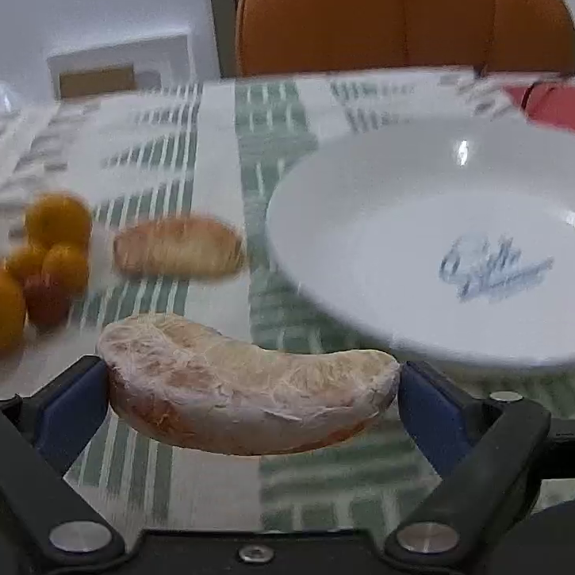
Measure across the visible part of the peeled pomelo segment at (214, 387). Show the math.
Actual size: about 5.9 cm
Endpoints: (109, 369), (379, 417)
Size in pixels = sqrt((379 - 109)^2 + (417 - 369)^2) = 274 px
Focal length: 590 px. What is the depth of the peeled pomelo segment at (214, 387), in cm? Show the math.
Distance = focal length * actual size / size in pixels = 590 * 5.9 / 274 = 12.7 cm
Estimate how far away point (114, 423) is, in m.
0.213
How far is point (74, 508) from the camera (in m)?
0.061
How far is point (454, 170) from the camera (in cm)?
32.3
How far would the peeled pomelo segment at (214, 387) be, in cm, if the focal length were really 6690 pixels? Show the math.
Distance = focal length * actual size / size in pixels = 6690 * 5.9 / 274 = 144.1 cm
